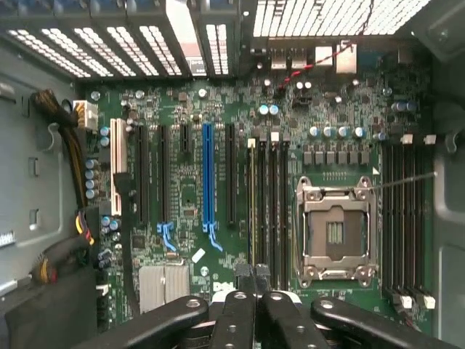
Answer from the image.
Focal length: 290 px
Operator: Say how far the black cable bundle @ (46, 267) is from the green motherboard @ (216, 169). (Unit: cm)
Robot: 15.1 centimeters.
